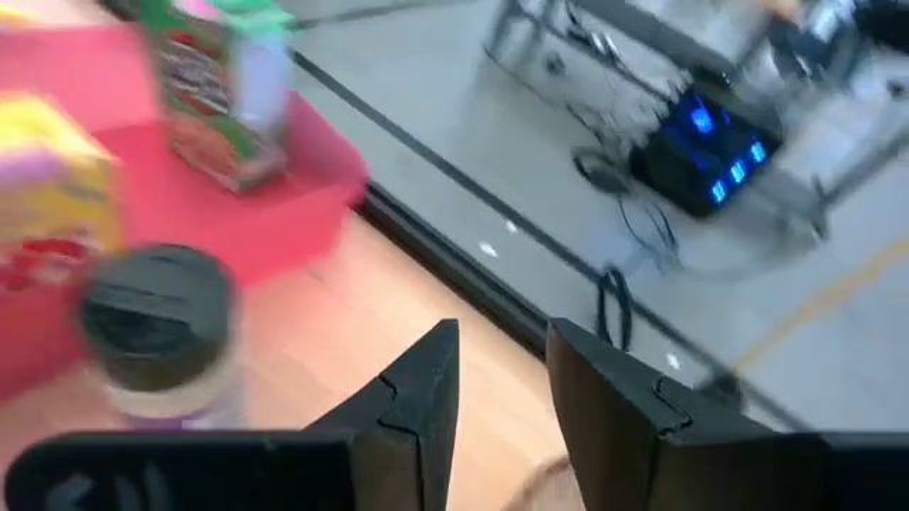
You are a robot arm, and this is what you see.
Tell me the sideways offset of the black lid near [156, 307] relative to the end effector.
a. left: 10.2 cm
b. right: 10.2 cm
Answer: a
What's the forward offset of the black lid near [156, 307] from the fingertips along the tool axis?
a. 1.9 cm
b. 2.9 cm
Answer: b
